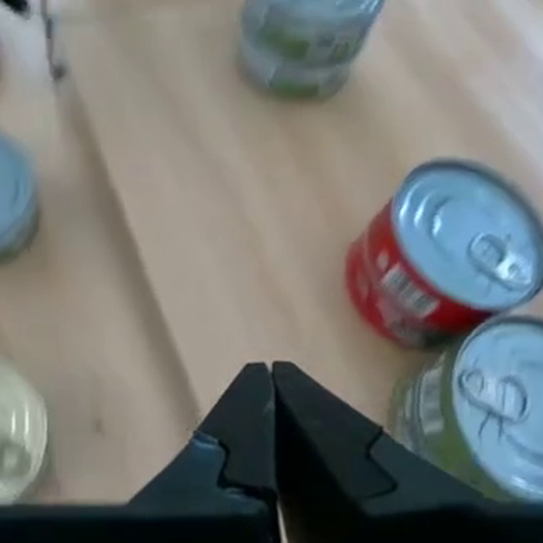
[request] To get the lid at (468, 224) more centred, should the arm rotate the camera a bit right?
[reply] yes
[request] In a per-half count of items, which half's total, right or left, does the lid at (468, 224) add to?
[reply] right
